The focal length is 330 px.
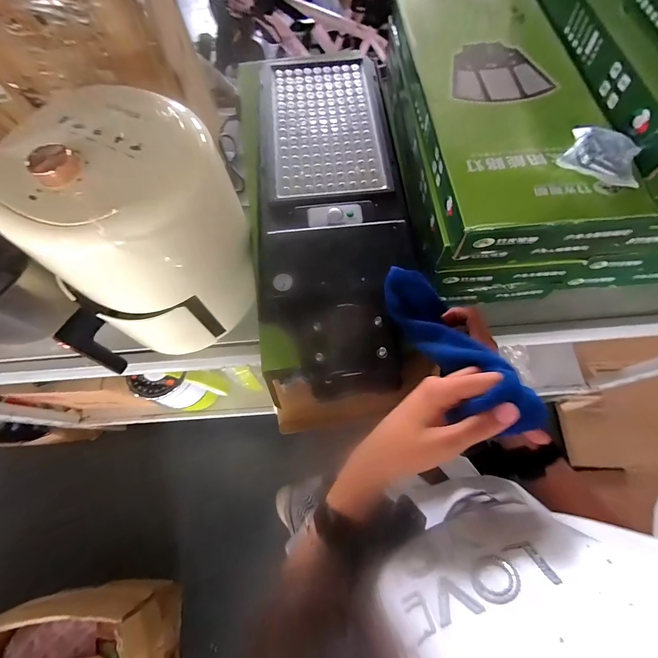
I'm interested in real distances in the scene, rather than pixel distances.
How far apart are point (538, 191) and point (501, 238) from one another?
0.208 feet

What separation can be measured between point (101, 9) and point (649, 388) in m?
2.353

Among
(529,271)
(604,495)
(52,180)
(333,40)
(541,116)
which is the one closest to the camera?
(52,180)

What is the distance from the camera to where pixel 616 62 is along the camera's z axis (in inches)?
15.26

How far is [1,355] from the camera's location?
24.04 inches

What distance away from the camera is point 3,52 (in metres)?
0.418

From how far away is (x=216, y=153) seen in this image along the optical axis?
1.236 feet

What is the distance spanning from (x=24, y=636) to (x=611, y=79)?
6.702ft

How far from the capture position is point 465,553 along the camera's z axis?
0.229 metres

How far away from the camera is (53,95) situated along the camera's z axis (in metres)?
0.462

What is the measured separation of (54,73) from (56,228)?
11.67 inches

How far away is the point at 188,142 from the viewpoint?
1.135 ft

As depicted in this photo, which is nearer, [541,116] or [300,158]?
[541,116]

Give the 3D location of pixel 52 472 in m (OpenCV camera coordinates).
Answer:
(-1.583, 0.819, 1.864)

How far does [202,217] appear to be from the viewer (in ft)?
1.225

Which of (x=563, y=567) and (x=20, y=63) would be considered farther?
(x=20, y=63)

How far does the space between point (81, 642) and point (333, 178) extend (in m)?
1.754

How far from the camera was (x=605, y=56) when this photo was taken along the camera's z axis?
405 mm

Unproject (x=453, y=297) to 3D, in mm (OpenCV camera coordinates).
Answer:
(201, -52, 528)

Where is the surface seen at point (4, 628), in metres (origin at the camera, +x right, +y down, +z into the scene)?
(-1.046, 0.963, 1.049)

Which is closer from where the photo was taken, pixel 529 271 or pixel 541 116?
pixel 541 116

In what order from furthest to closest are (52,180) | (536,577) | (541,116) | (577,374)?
(577,374), (541,116), (52,180), (536,577)

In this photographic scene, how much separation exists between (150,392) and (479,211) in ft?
3.107
